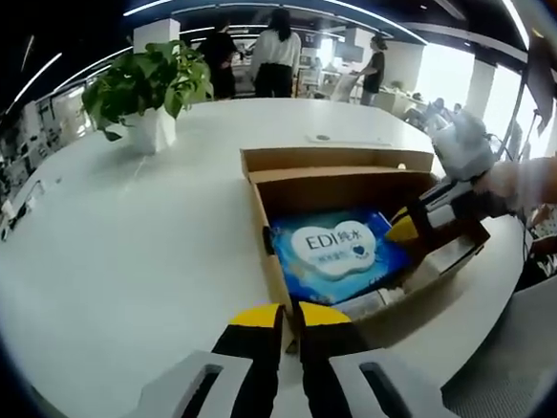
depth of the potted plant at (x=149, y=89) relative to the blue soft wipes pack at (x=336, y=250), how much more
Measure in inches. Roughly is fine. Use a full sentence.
The difference in camera distance, the potted plant at (x=149, y=89) minus the blue soft wipes pack at (x=336, y=250), is 4 inches.
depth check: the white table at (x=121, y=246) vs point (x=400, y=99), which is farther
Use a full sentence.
Comparing point (x=400, y=99) and the white table at (x=121, y=246), the more distant object is point (x=400, y=99).
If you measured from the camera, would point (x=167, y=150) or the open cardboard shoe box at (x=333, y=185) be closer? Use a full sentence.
Of point (x=167, y=150) and the open cardboard shoe box at (x=333, y=185), the one in front from the camera's view is the open cardboard shoe box at (x=333, y=185).
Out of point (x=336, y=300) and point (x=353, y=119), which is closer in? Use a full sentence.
In the depth comparison of point (x=336, y=300) and point (x=353, y=119), the closer one is point (x=336, y=300).
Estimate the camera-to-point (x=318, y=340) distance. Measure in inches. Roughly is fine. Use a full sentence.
In camera coordinates, point (x=318, y=340) has a depth of 3 inches.
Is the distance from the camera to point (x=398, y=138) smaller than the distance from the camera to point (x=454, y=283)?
no
